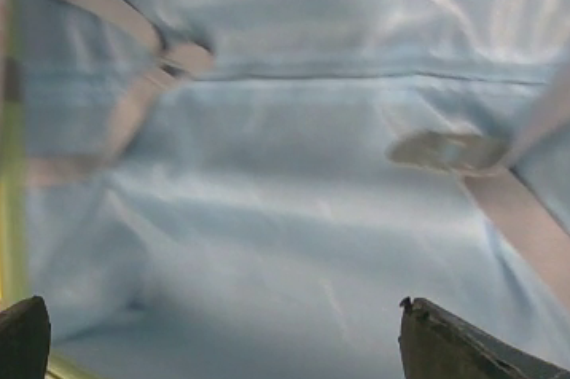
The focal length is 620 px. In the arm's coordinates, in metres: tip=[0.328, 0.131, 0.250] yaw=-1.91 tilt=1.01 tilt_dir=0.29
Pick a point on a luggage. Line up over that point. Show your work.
Luggage: at (325, 203)
Going straight down, the gripper lands at: (508, 229)
Offset right in the image ≈ -0.114 m
Offset up in the image ≈ 0.005 m
Image right, in the arm's axes = (cos(yaw), sin(yaw)) = (cos(-1.91), sin(-1.91)) = (-0.333, -0.943)
Image up, in the arm's axes = (-sin(yaw), cos(yaw)) = (0.943, -0.333)
Move = offset right × image right + offset up × image up = -0.114 × (-0.333, -0.943) + 0.005 × (0.943, -0.333) = (0.043, 0.106) m
Goal = tip + move = (0.328, 0.131) + (0.043, 0.106) = (0.371, 0.237) m
Distance to move = √(0.043² + 0.106²) = 0.114 m
Lined up before the move (within 0.02 m)? 0.114 ≥ 0.02, so no
